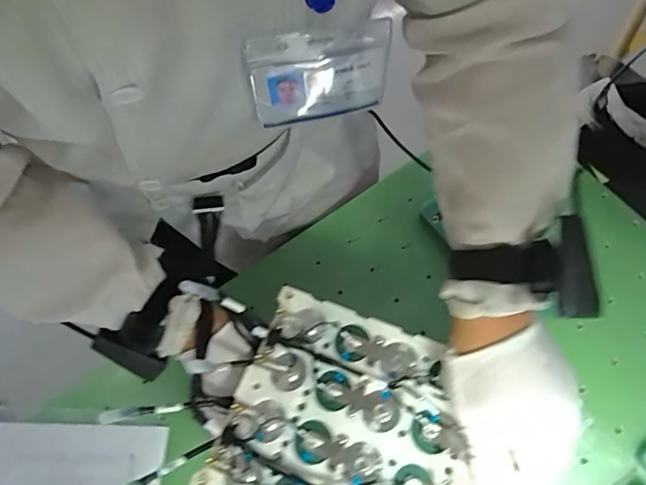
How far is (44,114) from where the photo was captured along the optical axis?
0.270m

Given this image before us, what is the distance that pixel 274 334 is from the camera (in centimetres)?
43.2

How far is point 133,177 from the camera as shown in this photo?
1.339 ft

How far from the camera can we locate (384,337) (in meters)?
0.420

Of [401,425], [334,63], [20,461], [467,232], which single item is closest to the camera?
[334,63]

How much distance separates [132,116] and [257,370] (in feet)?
0.753

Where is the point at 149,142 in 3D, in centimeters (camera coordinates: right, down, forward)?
(-13.2, -7.7, 36.8)

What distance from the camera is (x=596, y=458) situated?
0.487m

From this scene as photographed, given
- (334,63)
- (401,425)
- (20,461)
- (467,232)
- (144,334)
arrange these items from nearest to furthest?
(334,63) < (467,232) < (401,425) < (144,334) < (20,461)

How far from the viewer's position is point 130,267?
0.417 m

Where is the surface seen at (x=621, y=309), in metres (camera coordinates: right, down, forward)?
(0.350, 0.079, 0.545)

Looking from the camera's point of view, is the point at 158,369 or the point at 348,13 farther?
the point at 158,369

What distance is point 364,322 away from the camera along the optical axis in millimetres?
423

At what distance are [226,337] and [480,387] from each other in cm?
22.5

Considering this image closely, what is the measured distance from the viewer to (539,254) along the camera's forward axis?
0.330 m

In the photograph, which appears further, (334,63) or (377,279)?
(377,279)

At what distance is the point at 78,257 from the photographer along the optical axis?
0.396m

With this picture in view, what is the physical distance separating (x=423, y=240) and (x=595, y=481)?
0.315 metres

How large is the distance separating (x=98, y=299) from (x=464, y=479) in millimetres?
324

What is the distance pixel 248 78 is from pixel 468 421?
0.937 feet

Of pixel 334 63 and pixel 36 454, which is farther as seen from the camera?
pixel 36 454

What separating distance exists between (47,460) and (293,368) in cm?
34.4

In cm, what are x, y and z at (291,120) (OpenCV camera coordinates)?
(-2.4, -9.4, 36.5)
